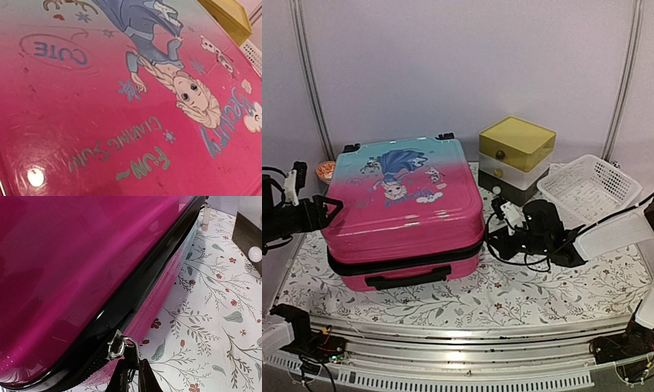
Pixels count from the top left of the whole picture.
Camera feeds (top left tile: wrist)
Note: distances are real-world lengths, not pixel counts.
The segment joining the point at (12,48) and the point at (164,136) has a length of 11.6 centimetres.
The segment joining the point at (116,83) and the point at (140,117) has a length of 2.9 centimetres.
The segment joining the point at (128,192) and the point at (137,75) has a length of 9.1 centimetres.
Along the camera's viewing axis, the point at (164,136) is 16.8 centimetres out.
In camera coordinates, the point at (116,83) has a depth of 17.5 centimetres.
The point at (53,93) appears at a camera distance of 14.3 centimetres.
